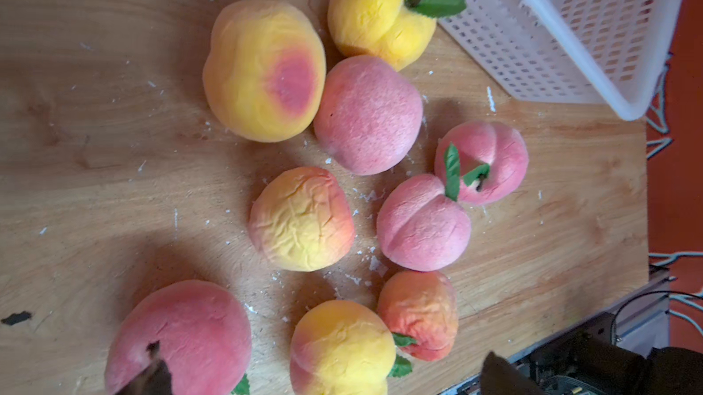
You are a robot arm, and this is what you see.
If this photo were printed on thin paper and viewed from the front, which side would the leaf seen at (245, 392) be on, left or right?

left

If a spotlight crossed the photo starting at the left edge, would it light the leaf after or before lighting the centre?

before

